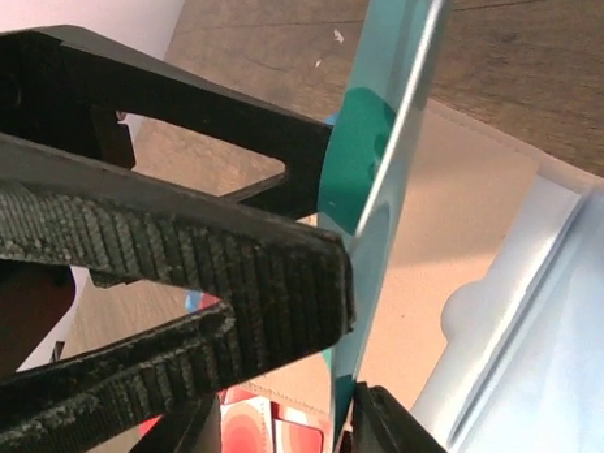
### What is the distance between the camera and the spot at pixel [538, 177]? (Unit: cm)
About 15.1 centimeters

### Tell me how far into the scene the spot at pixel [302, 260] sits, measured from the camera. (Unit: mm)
About 61 millimeters

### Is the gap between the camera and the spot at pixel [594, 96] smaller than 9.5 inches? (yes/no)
Yes

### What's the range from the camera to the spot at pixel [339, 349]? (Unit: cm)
About 8.5 centimeters

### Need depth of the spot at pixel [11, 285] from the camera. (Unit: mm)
About 108 millimeters

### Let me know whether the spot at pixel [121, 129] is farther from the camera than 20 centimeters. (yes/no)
No

